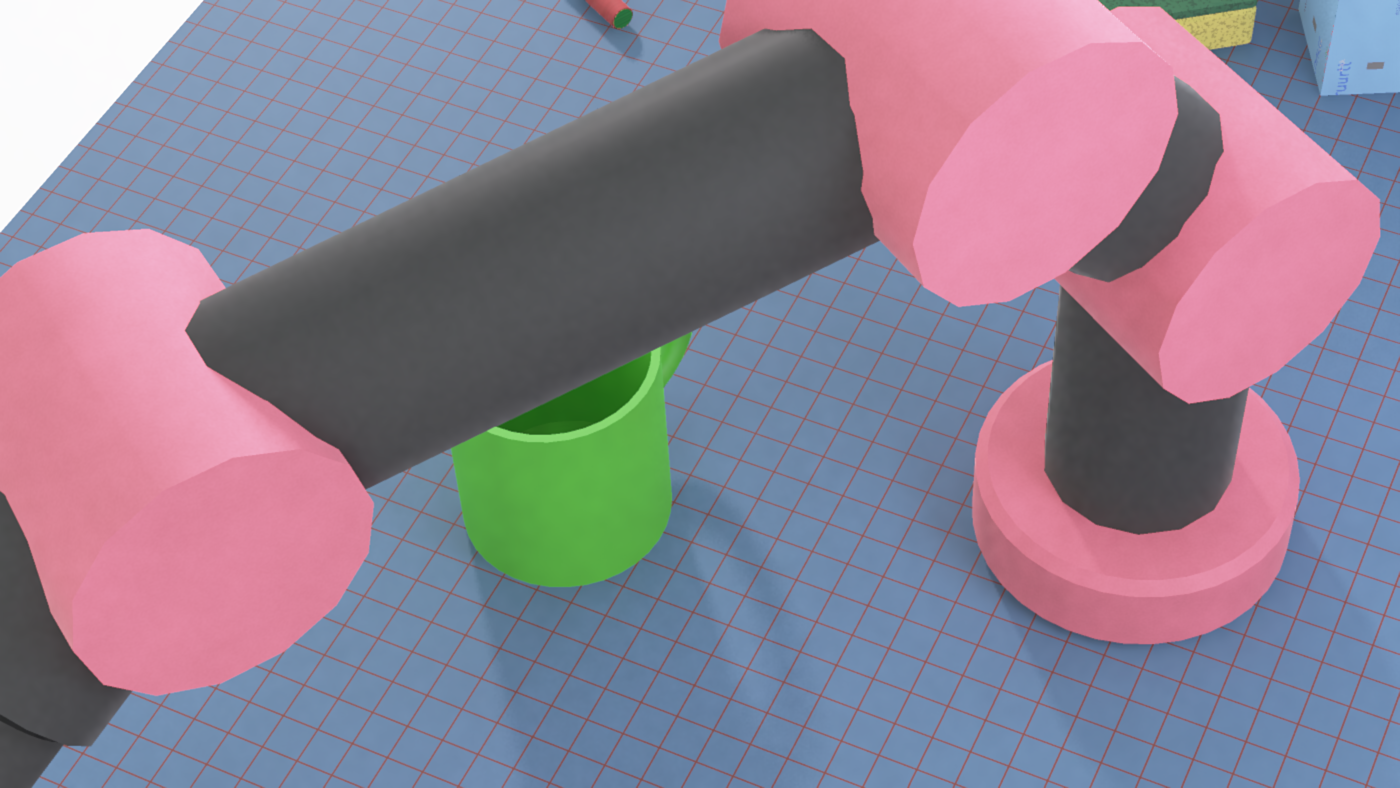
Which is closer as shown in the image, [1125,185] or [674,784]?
[1125,185]

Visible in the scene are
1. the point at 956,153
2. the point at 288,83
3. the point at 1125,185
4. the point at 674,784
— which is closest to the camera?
the point at 956,153

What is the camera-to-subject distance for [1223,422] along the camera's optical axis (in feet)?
2.748

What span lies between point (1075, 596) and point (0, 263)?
0.442m

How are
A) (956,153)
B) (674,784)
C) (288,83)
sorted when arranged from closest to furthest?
(956,153), (674,784), (288,83)

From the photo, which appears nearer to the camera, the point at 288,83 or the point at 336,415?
the point at 336,415

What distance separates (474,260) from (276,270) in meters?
0.056

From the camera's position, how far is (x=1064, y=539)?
34.26 inches

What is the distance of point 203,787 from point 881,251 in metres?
0.331

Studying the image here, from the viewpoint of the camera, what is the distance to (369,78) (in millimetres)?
1080

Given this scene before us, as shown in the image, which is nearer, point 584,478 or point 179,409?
point 179,409

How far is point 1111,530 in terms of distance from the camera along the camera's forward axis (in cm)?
87.2

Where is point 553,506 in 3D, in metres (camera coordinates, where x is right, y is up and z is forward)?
(-0.049, -0.038, 0.874)

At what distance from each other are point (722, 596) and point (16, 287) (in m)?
0.310

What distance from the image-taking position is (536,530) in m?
0.885

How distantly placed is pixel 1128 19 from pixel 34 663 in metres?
0.372

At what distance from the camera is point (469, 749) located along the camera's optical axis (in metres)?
0.868

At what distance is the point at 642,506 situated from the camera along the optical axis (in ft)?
2.939

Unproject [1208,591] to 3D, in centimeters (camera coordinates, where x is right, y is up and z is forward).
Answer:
(16.8, -6.5, 86.2)

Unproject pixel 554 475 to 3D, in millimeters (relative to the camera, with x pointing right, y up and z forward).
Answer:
(-48, -27, 861)

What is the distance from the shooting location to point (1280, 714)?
864 millimetres

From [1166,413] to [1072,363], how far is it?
0.110ft

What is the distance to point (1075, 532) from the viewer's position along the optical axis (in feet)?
2.861
